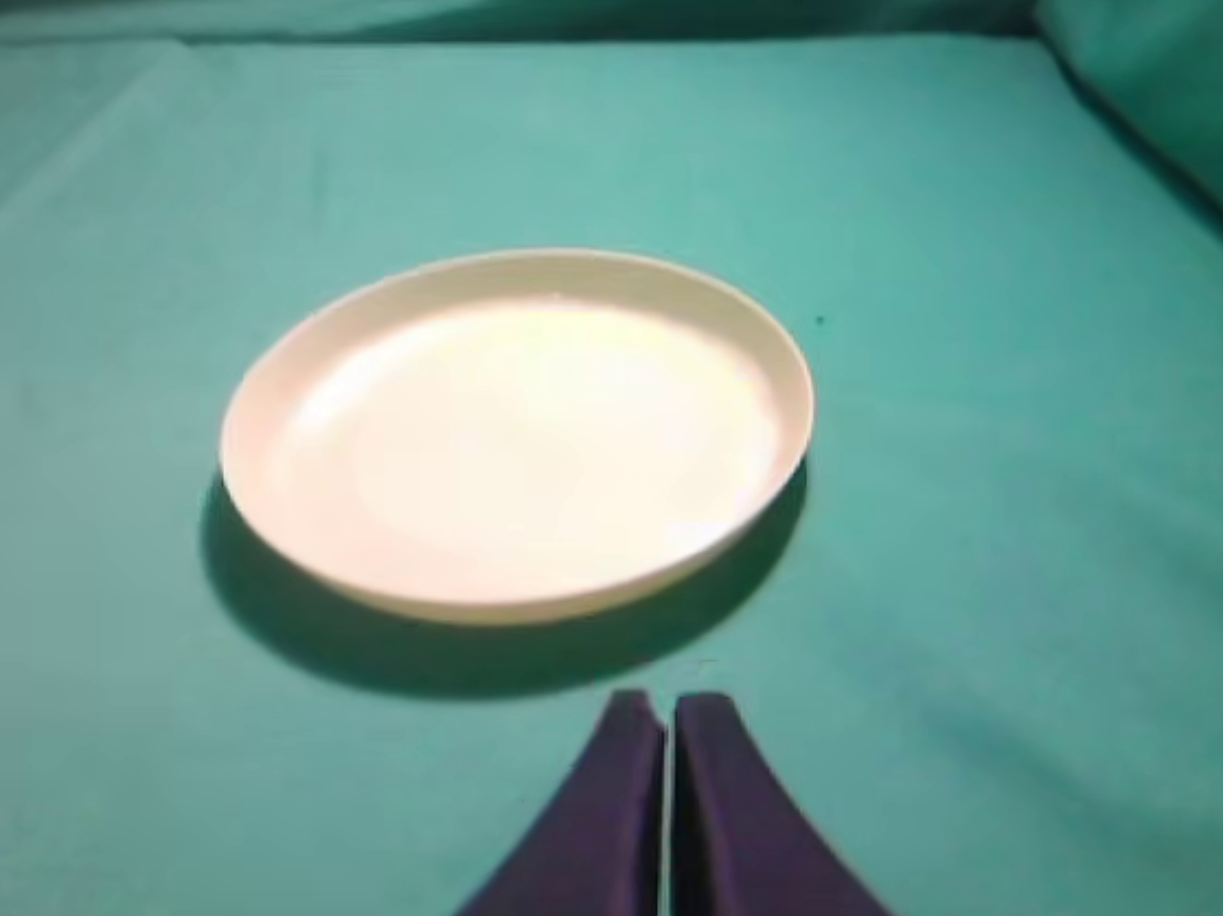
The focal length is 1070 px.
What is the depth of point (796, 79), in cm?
56.0
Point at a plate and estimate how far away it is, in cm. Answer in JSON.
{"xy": [529, 432], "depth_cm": 34.3}
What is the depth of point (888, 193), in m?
0.47
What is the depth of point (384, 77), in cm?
57.0
